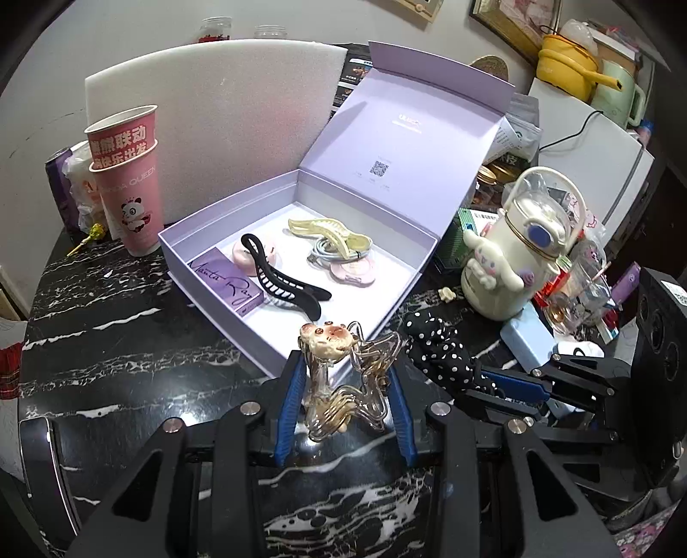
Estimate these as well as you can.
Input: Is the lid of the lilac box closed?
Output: No, it is open.
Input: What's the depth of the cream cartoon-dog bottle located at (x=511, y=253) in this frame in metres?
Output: 0.234 m
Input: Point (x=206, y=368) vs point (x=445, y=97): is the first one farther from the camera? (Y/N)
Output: N
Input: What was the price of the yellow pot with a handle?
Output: The photo cannot show its price.
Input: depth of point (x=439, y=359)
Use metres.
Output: 0.143 m
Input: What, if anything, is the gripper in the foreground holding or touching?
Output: The gripper is holding a translucent hair claw clip with a small animal-face decoration.
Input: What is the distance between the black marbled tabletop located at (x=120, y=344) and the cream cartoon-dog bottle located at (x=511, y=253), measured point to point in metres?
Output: 0.412 m
